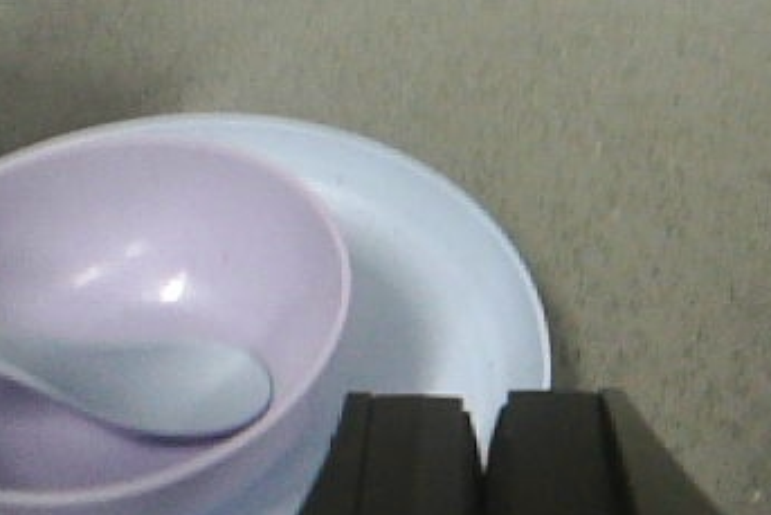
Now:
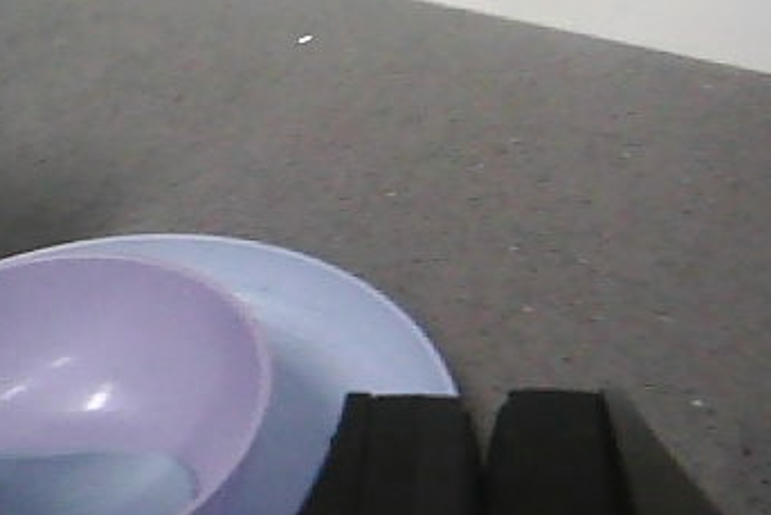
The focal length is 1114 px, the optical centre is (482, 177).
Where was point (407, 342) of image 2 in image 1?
[487, 246]
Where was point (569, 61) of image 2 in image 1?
out of view
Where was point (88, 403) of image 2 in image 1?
[164, 293]
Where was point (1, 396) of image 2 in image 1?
[75, 282]
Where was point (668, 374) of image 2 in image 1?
[762, 291]
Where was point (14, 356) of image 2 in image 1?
[87, 241]
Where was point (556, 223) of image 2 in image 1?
[645, 123]
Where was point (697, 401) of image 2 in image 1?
out of view
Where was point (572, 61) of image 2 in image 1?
out of view
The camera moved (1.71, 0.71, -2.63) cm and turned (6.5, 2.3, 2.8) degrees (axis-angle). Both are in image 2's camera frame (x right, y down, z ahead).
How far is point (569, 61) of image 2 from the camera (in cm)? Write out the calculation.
In image 1: out of view, so can't triangulate
Depth by eye ~ 65.4 cm
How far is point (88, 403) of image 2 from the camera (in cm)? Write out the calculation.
In image 1: (164, 293)
Lens distortion: small
Corrected for the turn = (164, 293) rotated by (-6.5, -2.3, -2.8) degrees = (118, 442)
Shift in y = 442 - 403 = 39 px
Pixels from centre = 442 - 177 = 265 px
Depth = (focal length * move down - pixels from centre * move ahead) / shift = (1114 * 0.71 - 265 * (-2.63)) / 39 = (790.94 - (-696.95)) / 39 = 1487.89 / 39 = 38.2 cm
